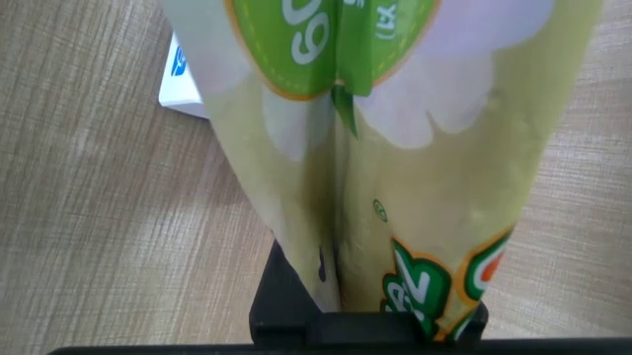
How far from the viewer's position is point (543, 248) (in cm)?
31.7

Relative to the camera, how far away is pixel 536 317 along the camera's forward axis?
1.011 ft

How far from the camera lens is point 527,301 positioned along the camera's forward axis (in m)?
0.32

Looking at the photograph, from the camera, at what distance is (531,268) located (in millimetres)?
319

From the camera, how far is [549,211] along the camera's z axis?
0.32m
